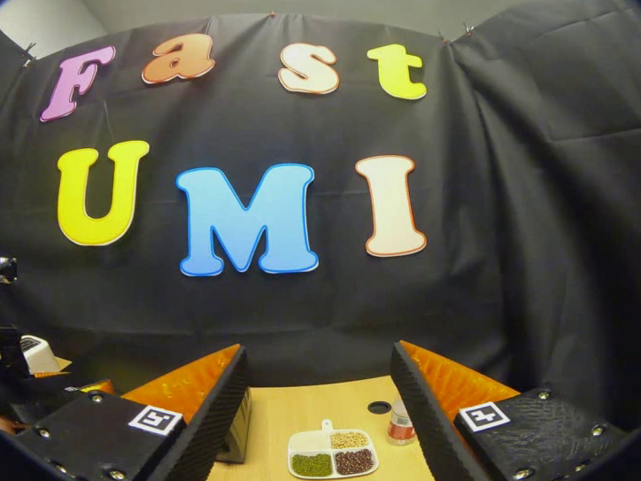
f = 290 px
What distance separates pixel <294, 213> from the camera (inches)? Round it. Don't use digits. Twenty-seven inches
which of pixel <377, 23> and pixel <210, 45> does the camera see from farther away Pixel <377, 23>
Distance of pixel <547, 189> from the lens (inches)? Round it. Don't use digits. Twenty-two inches
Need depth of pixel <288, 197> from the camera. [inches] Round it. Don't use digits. Twenty-seven inches
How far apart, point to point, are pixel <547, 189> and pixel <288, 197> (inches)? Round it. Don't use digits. Twenty-eight inches
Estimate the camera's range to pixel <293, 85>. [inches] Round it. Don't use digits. Twenty-seven inches
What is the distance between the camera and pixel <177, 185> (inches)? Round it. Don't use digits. Twenty-five inches
